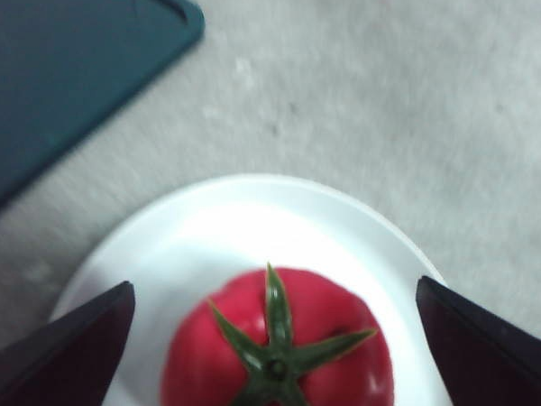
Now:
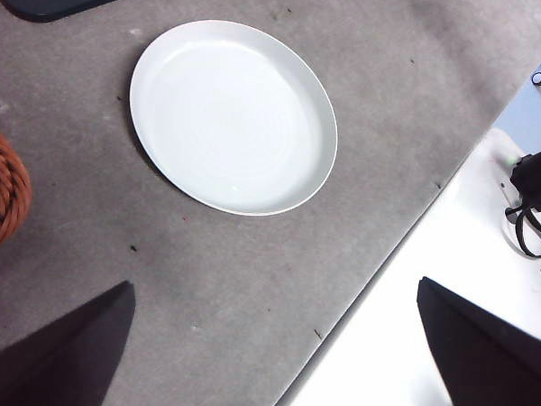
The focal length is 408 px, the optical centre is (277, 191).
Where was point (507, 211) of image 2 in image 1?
out of view
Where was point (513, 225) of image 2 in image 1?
out of view
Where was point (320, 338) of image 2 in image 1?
out of view
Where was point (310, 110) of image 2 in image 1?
[393, 282]
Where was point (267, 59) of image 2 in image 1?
[287, 216]
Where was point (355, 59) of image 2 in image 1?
[421, 143]
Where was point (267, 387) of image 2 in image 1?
out of view
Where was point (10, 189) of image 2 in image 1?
out of view
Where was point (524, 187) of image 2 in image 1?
out of view
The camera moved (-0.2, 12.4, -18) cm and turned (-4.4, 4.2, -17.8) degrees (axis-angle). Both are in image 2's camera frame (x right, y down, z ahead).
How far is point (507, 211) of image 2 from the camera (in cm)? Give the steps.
Same point in image 1: out of view, so can't triangulate
Depth by eye: about 48.1 cm
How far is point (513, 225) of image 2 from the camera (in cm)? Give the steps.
Same point in image 1: out of view, so can't triangulate
Depth by eye: about 47.8 cm
